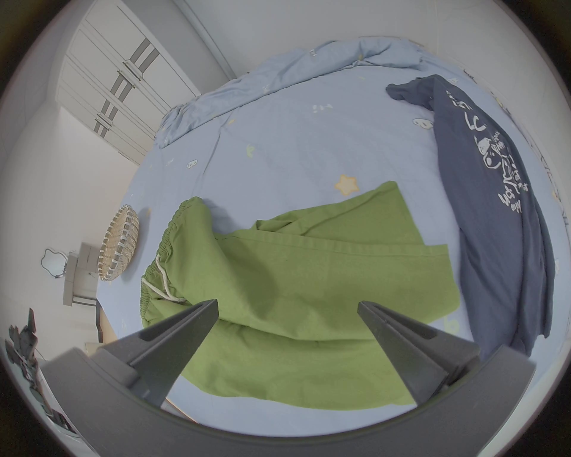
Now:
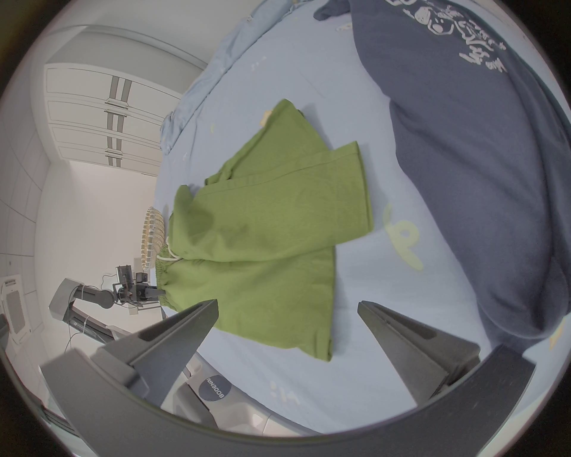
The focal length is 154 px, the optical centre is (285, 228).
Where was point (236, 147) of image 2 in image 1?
[298, 197]
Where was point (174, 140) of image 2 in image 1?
[177, 136]
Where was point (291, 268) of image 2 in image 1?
[373, 353]
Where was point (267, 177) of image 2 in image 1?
[360, 262]
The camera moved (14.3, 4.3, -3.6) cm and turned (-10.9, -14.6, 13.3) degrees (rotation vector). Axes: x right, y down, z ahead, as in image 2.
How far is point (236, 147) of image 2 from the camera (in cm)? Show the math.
Match in image 1: (298, 197)
Lens distortion: too large to triangulate
Estimated depth ≈ 24.2 cm
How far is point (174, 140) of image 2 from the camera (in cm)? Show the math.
Match in image 1: (177, 136)
Lens distortion: too large to triangulate
Estimated depth ≈ 68.1 cm
